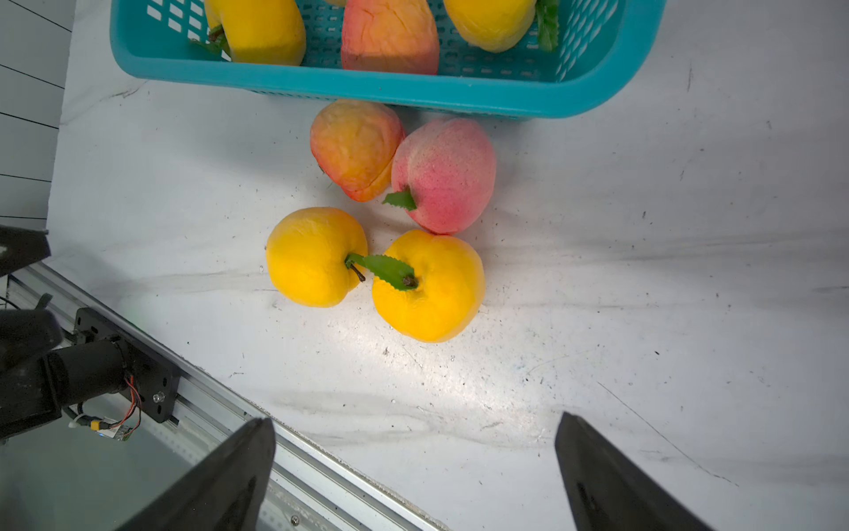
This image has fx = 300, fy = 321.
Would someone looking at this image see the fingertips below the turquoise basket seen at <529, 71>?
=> yes
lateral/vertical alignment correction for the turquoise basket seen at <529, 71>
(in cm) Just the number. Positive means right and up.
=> [+8.6, +11.1]
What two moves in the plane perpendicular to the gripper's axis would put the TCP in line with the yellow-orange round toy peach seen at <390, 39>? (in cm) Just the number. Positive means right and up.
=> [-1.7, +12.5]
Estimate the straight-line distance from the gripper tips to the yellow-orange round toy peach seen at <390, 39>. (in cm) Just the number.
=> 21.6
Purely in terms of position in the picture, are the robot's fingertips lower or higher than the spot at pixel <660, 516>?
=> higher
